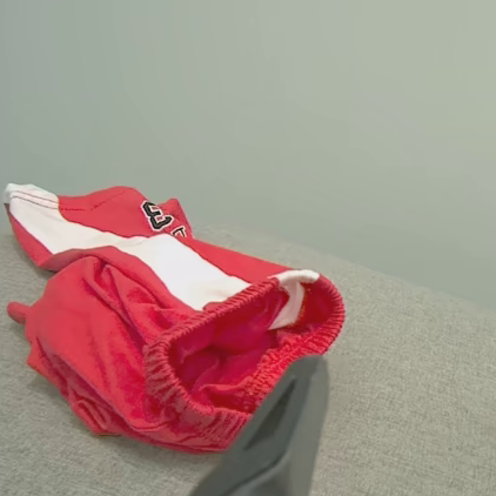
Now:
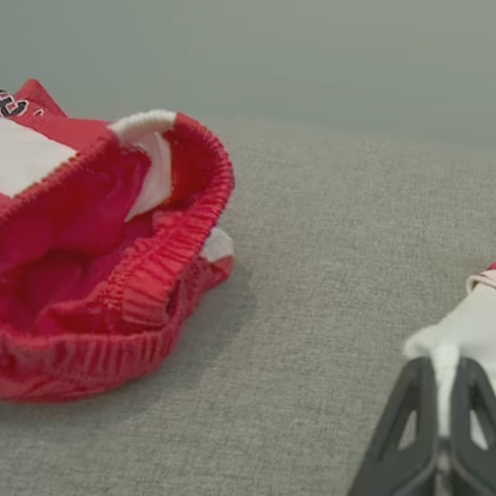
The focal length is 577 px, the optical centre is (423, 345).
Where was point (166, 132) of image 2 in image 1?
[306, 283]
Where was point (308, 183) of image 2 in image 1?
[370, 319]
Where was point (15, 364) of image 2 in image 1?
[178, 421]
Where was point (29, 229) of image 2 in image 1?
[204, 330]
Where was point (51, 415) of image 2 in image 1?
[180, 460]
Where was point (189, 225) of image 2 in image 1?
[308, 347]
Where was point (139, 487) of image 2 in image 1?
out of view
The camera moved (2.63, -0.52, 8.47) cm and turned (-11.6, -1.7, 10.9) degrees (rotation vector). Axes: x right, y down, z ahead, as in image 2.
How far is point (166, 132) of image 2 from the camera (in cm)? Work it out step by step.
In image 1: (306, 283)
Lens distortion: small
Corrected for the turn = (306, 283) rotated by (11.6, 1.7, -10.9) degrees = (298, 185)
Shift in x = 298 - 166 = 132 px
Pixels from centre = 298 - 423 = -125 px
Depth = (focal length × move right - pixels from centre × move ahead) / shift = (577 × 2.63 - (-125) × 8.47) / 132 = (1517.51 - (-1058.75)) / 132 = 2576.26 / 132 = 19.5 cm
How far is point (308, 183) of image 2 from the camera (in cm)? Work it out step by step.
In image 1: (370, 319)
Lens distortion: small
Corrected for the turn = (370, 319) rotated by (11.6, 1.7, -10.9) degrees = (371, 209)
Shift in x = 371 - 308 = 63 px
Pixels from centre = 371 - 423 = -52 px
Depth = (focal length × move right - pixels from centre × move ahead) / shift = (577 × 2.63 - (-52) × 8.47) / 63 = (1517.51 - (-440.44)) / 63 = 1957.95 / 63 = 31.1 cm
